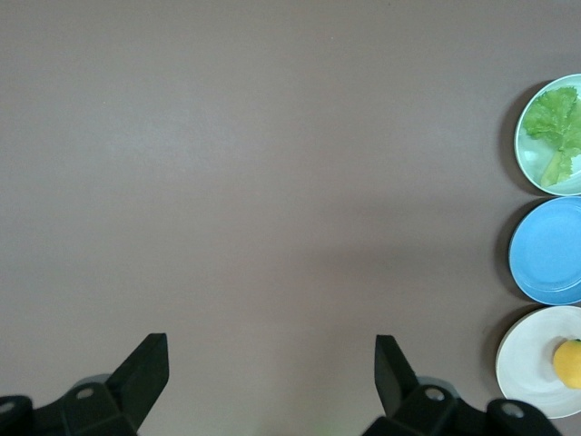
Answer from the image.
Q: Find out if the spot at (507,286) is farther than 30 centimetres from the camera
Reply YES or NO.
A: YES
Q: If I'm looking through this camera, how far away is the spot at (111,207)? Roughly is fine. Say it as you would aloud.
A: sixty-one centimetres
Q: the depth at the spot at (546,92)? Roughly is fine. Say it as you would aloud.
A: fifty-eight centimetres
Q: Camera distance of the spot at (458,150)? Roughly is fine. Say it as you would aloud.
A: sixty-one centimetres
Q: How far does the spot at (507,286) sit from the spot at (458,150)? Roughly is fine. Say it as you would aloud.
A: twenty-seven centimetres
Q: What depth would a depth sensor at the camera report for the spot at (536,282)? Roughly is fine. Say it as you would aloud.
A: sixty-four centimetres
